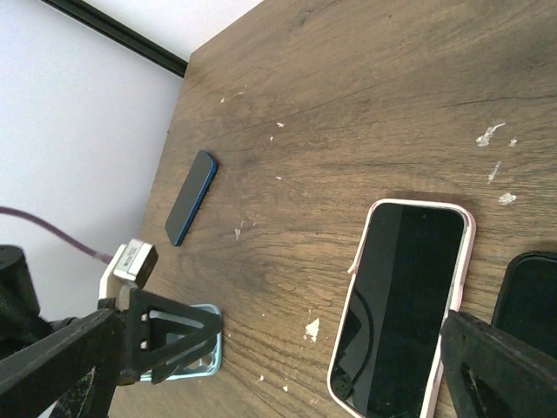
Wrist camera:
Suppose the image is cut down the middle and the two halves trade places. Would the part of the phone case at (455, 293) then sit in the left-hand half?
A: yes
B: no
A
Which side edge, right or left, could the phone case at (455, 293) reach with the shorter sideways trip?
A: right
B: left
A
